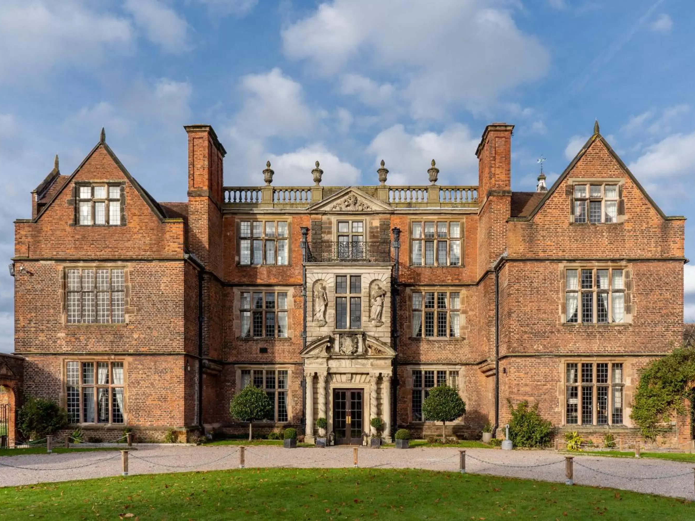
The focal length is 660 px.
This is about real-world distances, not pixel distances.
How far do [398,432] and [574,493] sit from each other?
9.68 m

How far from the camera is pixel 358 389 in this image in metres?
24.7

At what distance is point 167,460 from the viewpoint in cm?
1815

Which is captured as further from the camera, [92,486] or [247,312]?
[247,312]

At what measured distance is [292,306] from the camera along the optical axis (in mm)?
26858

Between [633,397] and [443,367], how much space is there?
7.10 metres

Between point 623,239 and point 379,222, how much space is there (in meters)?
9.20

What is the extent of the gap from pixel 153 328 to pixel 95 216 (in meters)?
4.65

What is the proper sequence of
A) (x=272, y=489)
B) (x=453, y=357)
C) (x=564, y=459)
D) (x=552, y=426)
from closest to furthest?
(x=272, y=489)
(x=564, y=459)
(x=552, y=426)
(x=453, y=357)

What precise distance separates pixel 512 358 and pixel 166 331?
39.2 ft

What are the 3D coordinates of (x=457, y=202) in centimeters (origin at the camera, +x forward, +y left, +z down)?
(2733, -456, -241)

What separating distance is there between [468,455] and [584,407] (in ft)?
18.4

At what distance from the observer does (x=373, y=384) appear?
79.7ft

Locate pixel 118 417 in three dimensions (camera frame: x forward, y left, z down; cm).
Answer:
(2281, 792, 544)

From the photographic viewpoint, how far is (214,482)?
1445 cm

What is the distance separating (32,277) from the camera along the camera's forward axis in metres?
23.1

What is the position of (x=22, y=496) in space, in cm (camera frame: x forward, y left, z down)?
(1292, 638, 465)

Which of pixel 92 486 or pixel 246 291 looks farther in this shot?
pixel 246 291

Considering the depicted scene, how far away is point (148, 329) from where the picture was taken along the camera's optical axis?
75.0 feet

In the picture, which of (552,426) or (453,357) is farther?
(453,357)

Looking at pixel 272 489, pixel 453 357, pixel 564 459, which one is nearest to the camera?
pixel 272 489

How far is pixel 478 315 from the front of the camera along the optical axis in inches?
1041

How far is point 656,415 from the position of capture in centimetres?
2216
